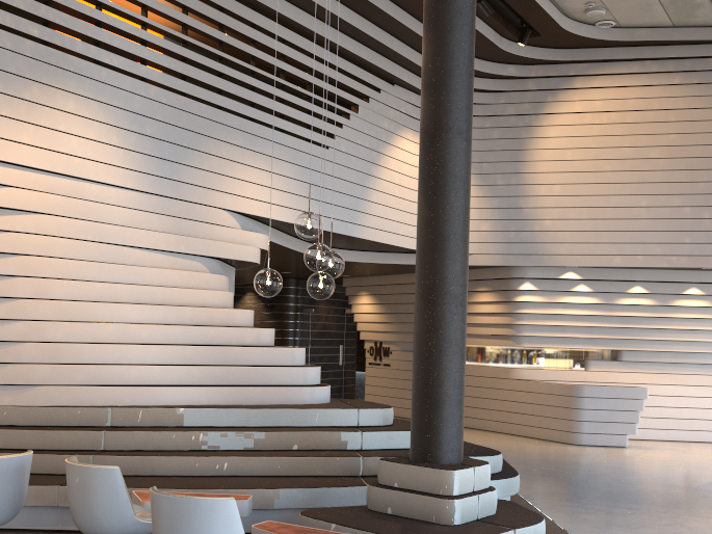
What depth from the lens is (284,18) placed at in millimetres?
10825

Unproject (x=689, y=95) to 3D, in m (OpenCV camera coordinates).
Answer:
(4.90, -2.52, 13.63)

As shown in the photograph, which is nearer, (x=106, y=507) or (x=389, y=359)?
(x=106, y=507)

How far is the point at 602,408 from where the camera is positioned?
13.7m

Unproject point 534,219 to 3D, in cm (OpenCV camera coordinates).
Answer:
(276, -72, 1424)

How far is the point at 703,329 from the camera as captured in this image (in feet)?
49.0

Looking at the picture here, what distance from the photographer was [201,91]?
9.55 m

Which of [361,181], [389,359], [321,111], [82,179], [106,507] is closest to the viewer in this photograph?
[106,507]

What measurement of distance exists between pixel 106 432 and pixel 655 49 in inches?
394

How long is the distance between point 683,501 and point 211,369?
491 cm

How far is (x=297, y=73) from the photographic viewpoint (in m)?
11.2

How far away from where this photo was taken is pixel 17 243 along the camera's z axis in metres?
7.52

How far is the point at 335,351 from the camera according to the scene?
62.7 feet

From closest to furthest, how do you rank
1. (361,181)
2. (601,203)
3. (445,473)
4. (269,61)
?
(445,473) → (269,61) → (361,181) → (601,203)

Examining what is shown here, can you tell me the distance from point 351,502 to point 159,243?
3250 millimetres

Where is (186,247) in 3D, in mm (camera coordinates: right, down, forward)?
(-1700, -189, 9209)

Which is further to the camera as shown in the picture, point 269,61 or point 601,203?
point 601,203

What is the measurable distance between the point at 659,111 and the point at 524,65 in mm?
2119

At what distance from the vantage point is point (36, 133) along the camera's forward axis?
766 cm

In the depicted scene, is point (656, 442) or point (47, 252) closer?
point (47, 252)

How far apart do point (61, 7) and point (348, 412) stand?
4.35 metres

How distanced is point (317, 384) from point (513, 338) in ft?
21.3

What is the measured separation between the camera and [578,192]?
1399cm
